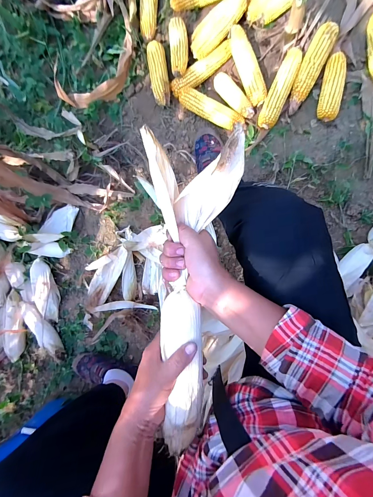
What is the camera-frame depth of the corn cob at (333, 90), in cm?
66.7
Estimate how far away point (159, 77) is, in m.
0.741
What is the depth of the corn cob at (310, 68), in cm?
67.8
